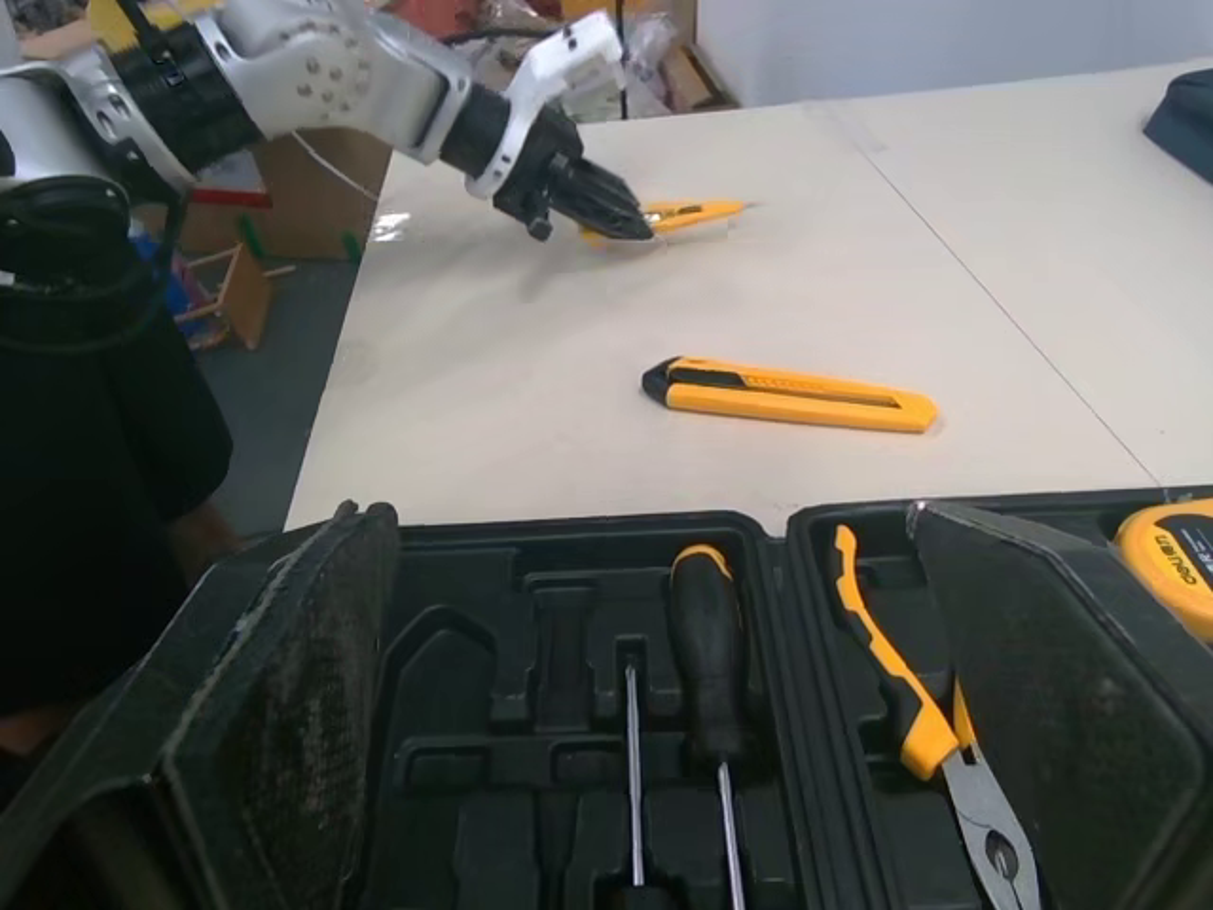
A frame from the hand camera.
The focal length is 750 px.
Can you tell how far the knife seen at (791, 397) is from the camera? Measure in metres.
Approximately 0.374 m
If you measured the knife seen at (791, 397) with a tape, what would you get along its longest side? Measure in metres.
Approximately 0.147 m
